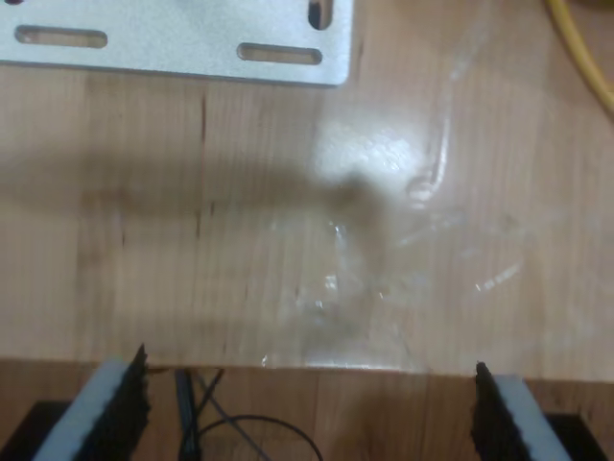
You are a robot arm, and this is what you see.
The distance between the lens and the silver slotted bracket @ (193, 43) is 21 cm.
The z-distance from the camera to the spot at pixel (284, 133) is 23 cm.
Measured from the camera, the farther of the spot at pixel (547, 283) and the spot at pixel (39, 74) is the spot at pixel (547, 283).
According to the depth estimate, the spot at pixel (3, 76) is 21 cm from the camera.
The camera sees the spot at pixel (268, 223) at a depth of 23 cm.
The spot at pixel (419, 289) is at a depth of 24 cm.
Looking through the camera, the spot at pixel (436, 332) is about 24 cm away.
